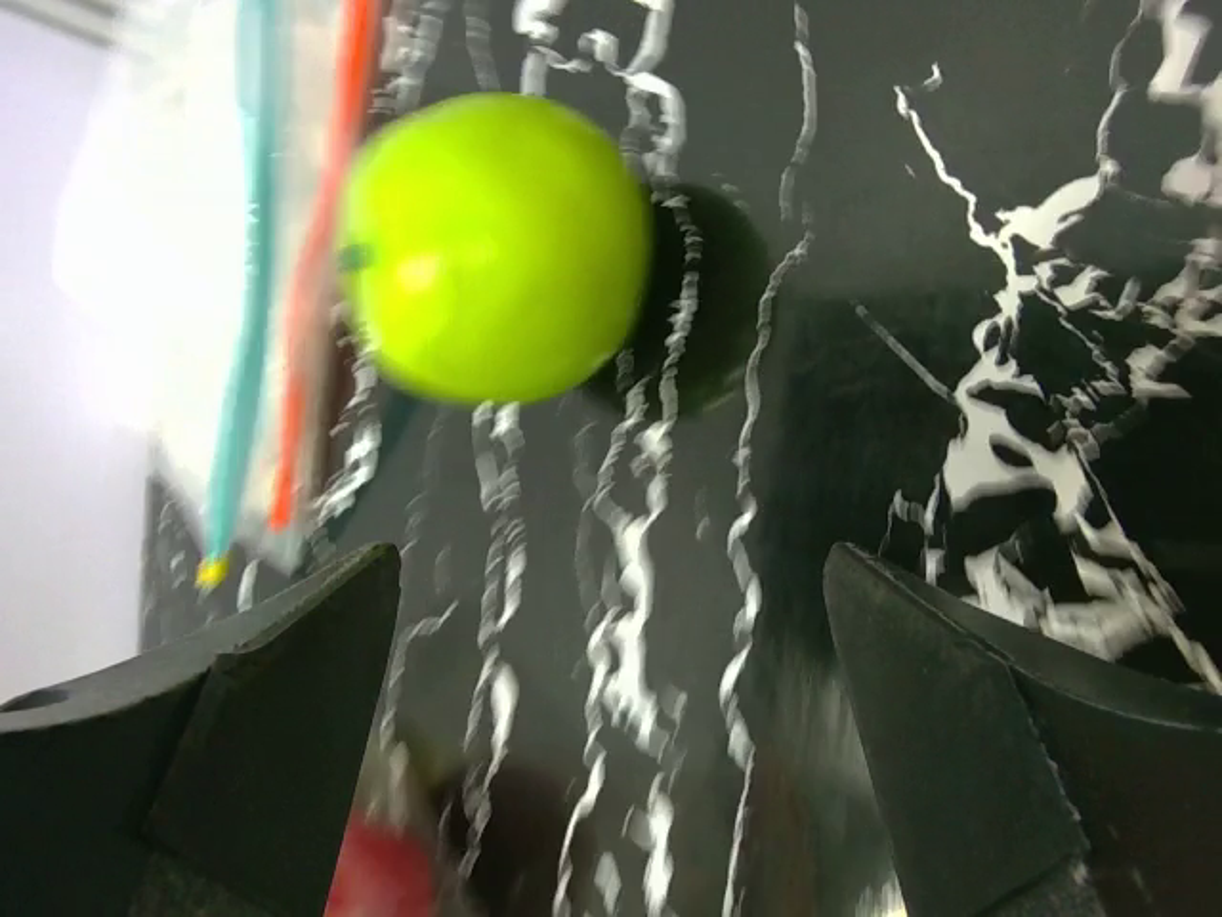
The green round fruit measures 7.7 centimeters across.
